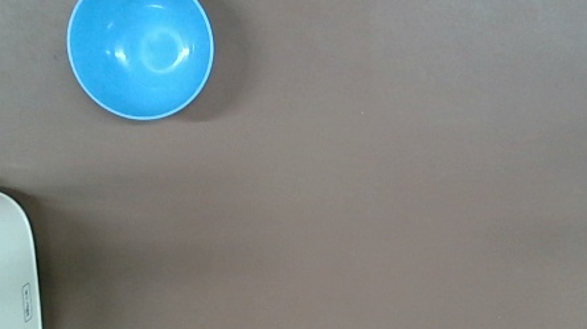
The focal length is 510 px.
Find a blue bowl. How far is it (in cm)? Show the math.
Position in the image: (140, 33)
Edge pixels: (68, 44), (213, 44)
Apparent size = 213 - 68 = 145 px
True size ~ 13.2 cm
Depth = focal length * true size / apparent size = 510 * 13.2 / 145 = 46.4 cm
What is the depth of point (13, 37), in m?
0.52
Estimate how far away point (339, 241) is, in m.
0.56
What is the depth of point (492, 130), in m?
0.53
